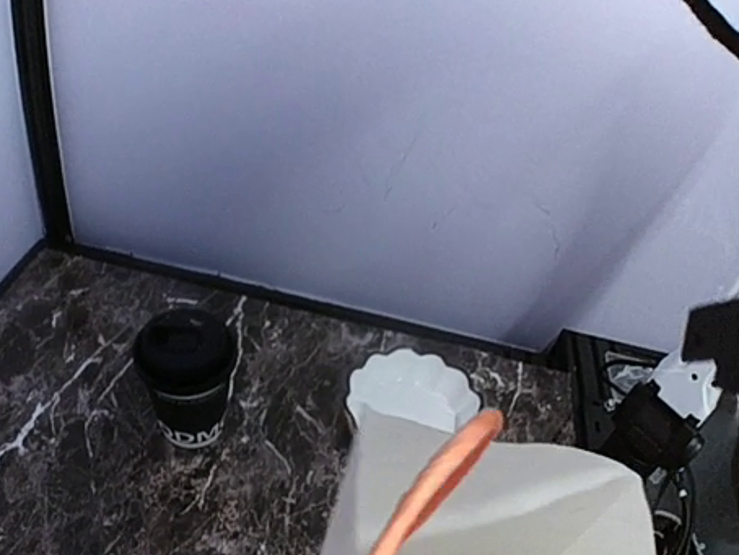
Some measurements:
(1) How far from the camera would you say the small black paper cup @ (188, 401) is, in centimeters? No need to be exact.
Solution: It's 44 centimeters away.
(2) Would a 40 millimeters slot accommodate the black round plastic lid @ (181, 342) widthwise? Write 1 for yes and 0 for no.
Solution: 0
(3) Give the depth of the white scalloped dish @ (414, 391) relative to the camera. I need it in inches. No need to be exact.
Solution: 22 inches.
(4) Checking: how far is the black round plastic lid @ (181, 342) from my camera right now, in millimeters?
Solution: About 447 millimeters.
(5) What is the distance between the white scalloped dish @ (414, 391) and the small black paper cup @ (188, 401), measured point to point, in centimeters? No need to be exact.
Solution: I'd say 23 centimeters.
